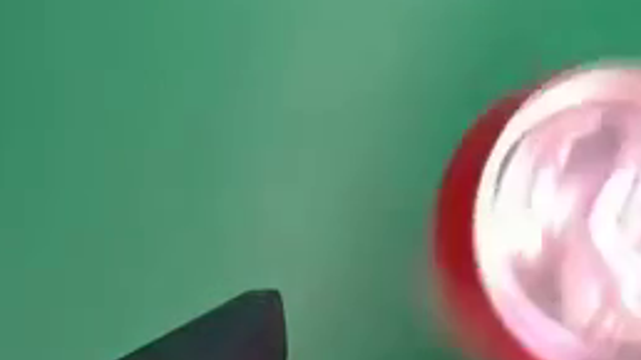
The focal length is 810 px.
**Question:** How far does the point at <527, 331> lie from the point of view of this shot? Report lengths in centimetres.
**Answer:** 15.2

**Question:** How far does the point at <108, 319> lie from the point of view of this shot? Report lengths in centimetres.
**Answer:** 25.6

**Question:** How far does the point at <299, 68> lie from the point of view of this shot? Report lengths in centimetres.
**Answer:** 26.6

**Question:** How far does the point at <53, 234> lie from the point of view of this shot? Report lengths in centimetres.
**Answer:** 26.2

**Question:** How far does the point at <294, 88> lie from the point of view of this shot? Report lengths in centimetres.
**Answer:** 26.5

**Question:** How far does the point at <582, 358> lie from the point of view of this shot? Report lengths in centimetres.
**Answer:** 14.9

